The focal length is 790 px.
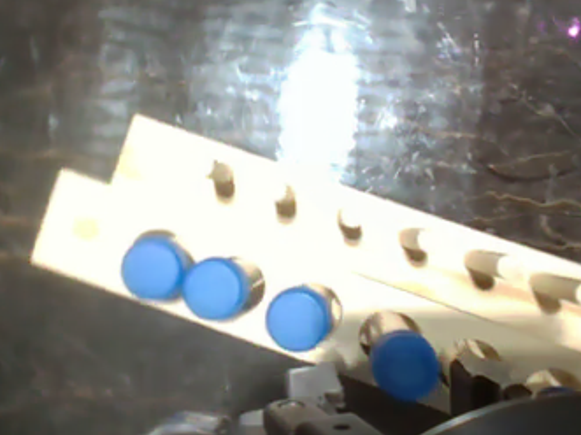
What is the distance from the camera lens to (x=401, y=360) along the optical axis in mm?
253

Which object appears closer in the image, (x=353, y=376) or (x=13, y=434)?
(x=353, y=376)

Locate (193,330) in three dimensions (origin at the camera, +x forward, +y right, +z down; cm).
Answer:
(36.4, -4.4, 5.2)

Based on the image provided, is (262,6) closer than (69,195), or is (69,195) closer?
(69,195)

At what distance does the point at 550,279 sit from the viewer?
0.33m

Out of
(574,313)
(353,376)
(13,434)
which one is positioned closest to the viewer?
(353,376)

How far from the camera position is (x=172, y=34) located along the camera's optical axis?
14.32 inches

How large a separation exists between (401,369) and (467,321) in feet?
0.14

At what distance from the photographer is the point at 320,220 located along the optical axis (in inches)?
13.72

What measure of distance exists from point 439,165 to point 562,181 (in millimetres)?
53

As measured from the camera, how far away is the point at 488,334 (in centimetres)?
28.2

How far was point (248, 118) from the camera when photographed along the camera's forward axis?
14.27 inches

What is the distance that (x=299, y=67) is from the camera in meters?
0.36

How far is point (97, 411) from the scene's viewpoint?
36.7 centimetres

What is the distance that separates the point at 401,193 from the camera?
36.0cm

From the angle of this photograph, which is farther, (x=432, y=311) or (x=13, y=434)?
(x=13, y=434)

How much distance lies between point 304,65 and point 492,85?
0.276 feet

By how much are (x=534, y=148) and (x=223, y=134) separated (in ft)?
0.46

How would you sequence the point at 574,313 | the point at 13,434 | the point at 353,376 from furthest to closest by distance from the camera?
the point at 13,434 > the point at 574,313 > the point at 353,376

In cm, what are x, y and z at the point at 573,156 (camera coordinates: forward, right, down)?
(35.6, 12.4, -2.7)

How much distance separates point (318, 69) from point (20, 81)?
0.457ft

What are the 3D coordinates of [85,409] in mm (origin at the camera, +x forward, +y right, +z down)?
(367, -95, 89)

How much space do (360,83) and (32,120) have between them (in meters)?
0.15
